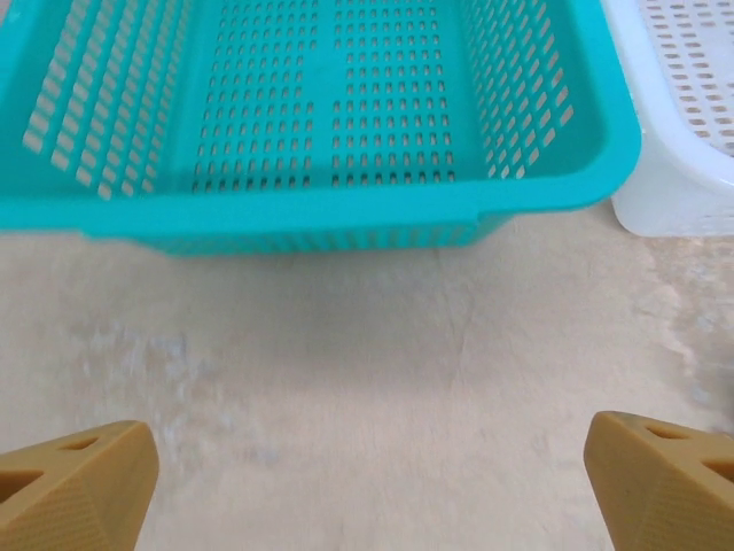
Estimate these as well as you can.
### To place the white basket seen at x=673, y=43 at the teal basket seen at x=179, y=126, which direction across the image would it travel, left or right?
Left

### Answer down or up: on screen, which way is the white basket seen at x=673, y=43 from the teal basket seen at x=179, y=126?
Up

